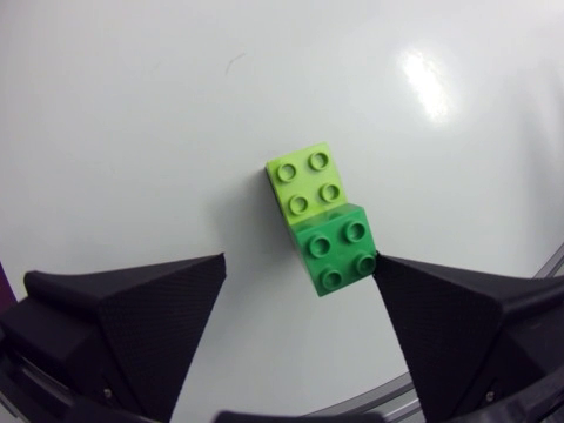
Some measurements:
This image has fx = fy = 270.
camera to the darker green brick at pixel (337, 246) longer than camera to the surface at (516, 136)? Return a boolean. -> false
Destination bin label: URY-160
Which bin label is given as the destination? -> Bin URY-160
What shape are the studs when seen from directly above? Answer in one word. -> Round
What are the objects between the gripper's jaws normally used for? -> They are normally used for building things by snapping them together in play.
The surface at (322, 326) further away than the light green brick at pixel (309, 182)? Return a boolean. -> true
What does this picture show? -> A black gripper is positioned over two green toy bricks, one lighter and one darker, on a shiny white surface.
